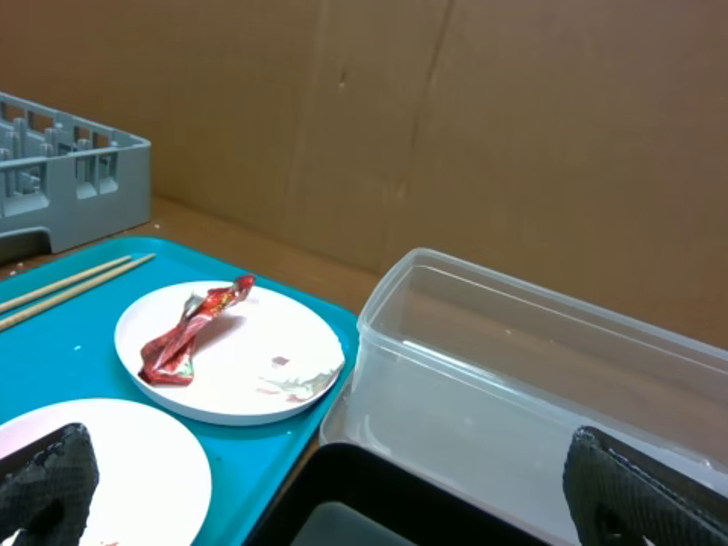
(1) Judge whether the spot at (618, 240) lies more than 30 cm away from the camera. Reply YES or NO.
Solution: YES
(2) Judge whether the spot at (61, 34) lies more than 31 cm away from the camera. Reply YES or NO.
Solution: YES
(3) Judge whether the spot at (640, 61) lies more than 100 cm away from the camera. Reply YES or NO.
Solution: NO
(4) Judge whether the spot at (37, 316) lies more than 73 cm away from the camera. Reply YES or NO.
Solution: NO
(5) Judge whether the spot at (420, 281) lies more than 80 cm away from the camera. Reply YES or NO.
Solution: NO
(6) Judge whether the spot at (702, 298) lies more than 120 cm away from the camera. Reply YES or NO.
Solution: NO
